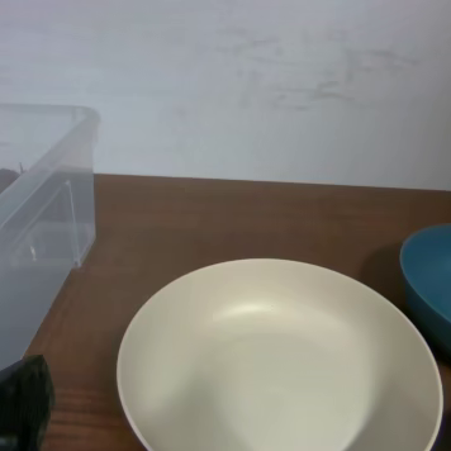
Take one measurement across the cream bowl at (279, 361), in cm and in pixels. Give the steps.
Physical size ≈ 20.0 cm
Edges: (118, 357), (433, 357)
Size in pixels = 433 − 118 = 315 px
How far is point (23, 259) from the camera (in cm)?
27.4
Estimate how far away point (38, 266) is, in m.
0.303
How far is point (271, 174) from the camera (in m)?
0.621
